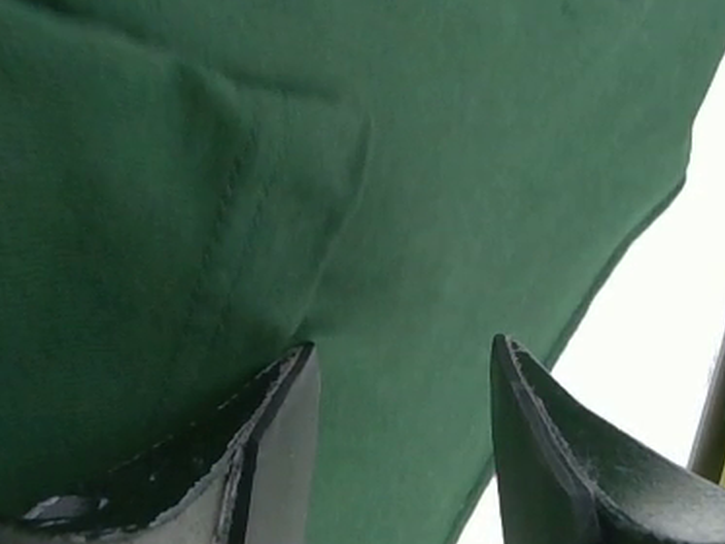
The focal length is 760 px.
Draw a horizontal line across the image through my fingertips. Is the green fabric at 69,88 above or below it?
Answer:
above
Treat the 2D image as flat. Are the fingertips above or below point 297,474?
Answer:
above
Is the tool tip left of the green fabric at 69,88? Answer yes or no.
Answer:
no
